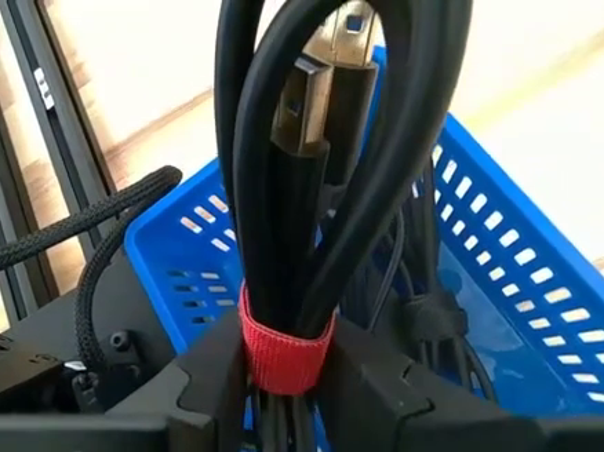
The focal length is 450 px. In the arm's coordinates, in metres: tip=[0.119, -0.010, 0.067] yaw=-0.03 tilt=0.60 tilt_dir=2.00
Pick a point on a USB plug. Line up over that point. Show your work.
USB plug: pixel (327, 69)
Where the gripper would land: (282, 330)
Error right in the picture ≈ 0.018 m
Error up in the picture ≈ 0.040 m
Picture right, in the arm's axes = (cos(yaw), sin(yaw)) = (cos(-0.03), sin(-0.03)) = (1.000, -0.030)
Picture up, in the arm's axes = (-sin(yaw), cos(yaw)) = (0.030, 1.000)
Move = error right × picture right + error up × picture up = 0.018 × (1.000, -0.030) + 0.040 × (0.030, 1.000) = (0.019, 0.039) m
Target = tip + move = (0.119, -0.010) + (0.019, 0.039) = (0.138, 0.029) m
Distance to move = √(0.019² + 0.039²) = 0.043 m
Already lined up (within 0.02 m)? 0.043 ≥ 0.02, so no
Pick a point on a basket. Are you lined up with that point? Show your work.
Basket: pixel (513, 317)
Where the gripper would land: (282, 330)
Error right in the picture ≈ 0.071 m
Error up in the picture ≈ 0.004 m
Picture right, in the arm's axes = (cos(yaw), sin(yaw)) = (cos(-0.03), sin(-0.03)) = (1.000, -0.030)
Picture up, in the arm's axes = (-sin(yaw), cos(yaw)) = (0.030, 1.000)
Move = error right × picture right + error up × picture up = 0.071 × (1.000, -0.030) + 0.004 × (0.030, 1.000) = (0.071, 0.002) m
Target = tip + move = (0.119, -0.010) + (0.071, 0.002) = (0.190, -0.008) m
Distance to move = √(0.071² + 0.002²) = 0.071 m
Lined up (within 0.02 m)? 0.071 ≥ 0.02, so no
